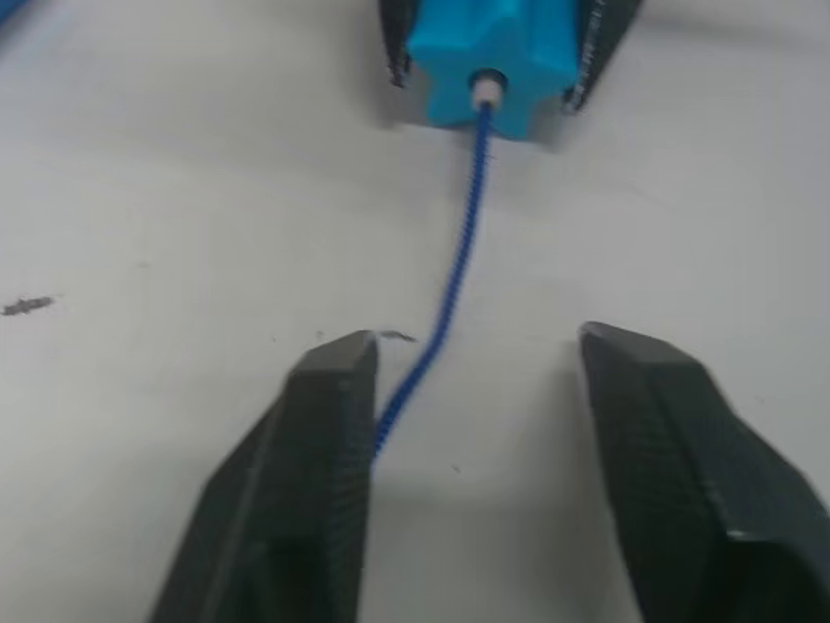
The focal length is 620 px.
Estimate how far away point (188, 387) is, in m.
0.104
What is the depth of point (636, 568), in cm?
7.5
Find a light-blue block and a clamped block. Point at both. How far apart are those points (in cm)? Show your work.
Light-blue block: pixel (497, 11), depth ≈ 11.0 cm
Clamped block: pixel (465, 11), depth ≈ 11.8 cm
Gap across the image ≈ 0.6 cm
Depth gap = 11.8 − 11.0 = 0.8 cm
Straight-line distance = √(gap across the image² + depth gap²) = √(0.6² + 0.8²) = 1.0 cm
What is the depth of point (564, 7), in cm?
12.1
